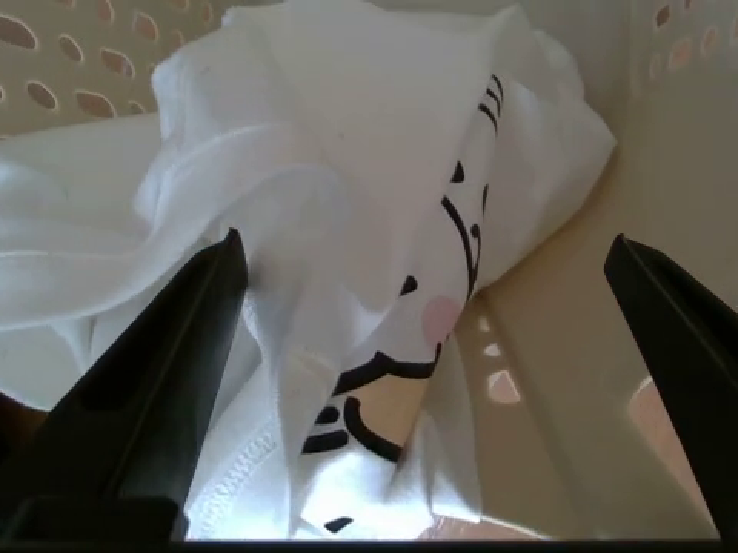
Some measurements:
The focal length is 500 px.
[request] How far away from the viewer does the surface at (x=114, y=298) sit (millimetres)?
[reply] 136mm
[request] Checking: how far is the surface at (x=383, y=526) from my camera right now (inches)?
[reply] 5.5in
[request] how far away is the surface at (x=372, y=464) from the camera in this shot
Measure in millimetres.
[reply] 136mm
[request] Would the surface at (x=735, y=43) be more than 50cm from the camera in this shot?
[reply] no
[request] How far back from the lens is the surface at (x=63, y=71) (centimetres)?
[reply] 26.0cm
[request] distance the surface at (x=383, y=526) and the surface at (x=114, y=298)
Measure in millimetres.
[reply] 97mm
